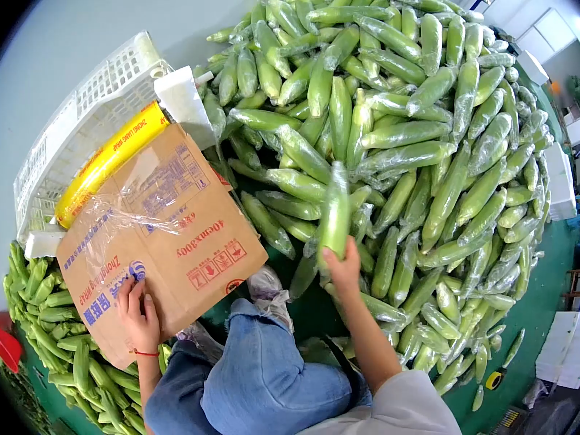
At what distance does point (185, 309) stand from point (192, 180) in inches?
9.19

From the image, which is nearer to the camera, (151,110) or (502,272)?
(151,110)

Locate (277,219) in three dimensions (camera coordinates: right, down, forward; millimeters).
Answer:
(-35, 5, 641)

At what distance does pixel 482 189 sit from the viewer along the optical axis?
441 millimetres

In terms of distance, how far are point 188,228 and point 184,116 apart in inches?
8.87

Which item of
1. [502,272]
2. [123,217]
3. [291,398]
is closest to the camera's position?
[291,398]

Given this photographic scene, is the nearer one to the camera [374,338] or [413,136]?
[374,338]

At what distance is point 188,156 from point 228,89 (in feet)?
0.909

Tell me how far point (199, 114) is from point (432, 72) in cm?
53.8

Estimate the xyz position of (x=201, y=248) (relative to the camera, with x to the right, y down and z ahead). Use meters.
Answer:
(-0.156, 0.054, 0.371)

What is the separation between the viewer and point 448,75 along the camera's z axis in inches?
14.04

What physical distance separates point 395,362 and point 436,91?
0.582 m

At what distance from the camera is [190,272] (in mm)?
361

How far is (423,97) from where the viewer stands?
14.78 inches

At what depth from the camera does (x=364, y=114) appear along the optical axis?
0.475m

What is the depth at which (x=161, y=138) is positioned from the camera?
0.380 m

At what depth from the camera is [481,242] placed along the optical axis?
0.443 metres

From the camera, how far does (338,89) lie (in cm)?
47.1

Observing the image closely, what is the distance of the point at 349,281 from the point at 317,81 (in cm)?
47.4

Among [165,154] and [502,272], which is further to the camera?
[502,272]

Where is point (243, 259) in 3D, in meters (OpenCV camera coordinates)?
(-0.080, 0.073, 0.376)

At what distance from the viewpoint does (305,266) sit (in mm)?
583

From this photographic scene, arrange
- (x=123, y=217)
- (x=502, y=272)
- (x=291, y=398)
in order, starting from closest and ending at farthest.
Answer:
(x=291, y=398)
(x=123, y=217)
(x=502, y=272)
